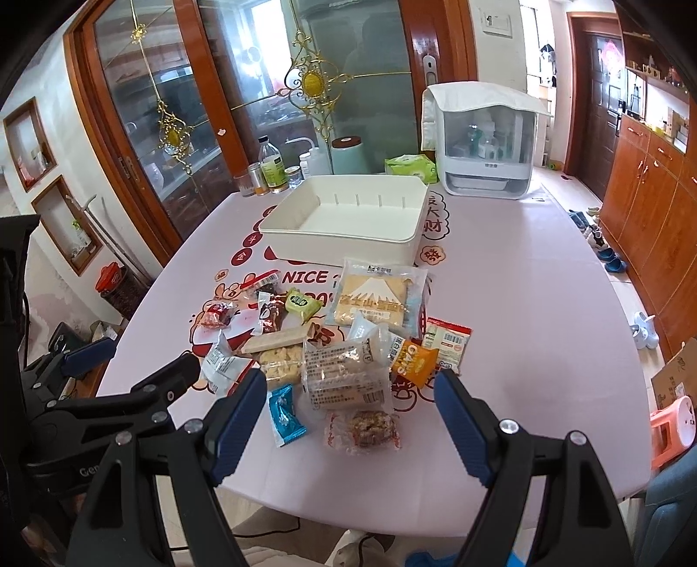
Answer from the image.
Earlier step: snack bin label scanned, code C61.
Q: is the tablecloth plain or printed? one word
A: Printed
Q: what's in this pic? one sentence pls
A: A robot gripper's two dark arms reach over a pale table with a pile of packaged snacks, an empty white bin and some household items at the back.
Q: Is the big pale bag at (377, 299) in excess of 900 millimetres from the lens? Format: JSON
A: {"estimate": false}
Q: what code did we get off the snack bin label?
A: The snack bin label code was C61.
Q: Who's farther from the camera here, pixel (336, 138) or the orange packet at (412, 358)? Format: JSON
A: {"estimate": "pixel (336, 138)"}
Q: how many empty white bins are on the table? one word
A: One
